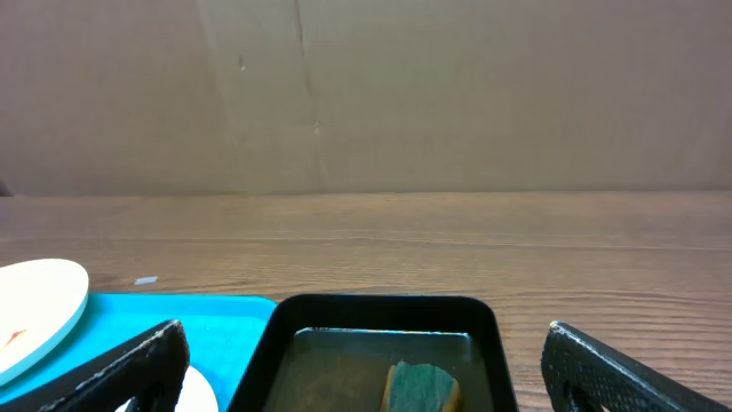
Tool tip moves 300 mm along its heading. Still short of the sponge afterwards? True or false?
false
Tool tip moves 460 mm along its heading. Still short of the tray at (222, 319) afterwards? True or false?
false
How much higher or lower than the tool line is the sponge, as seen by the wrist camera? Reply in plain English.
The up/down move of the end effector in its own frame that lines it up with the sponge is 149 mm down.
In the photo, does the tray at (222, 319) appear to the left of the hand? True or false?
true
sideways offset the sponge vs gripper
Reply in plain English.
The off-center distance of the sponge from the gripper centerline is 41 mm to the right.
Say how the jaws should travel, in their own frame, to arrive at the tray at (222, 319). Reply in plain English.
In the end effector's own frame, reaching the tray at (222, 319) takes a move of 143 mm to the left, 189 mm down and 218 mm forward.
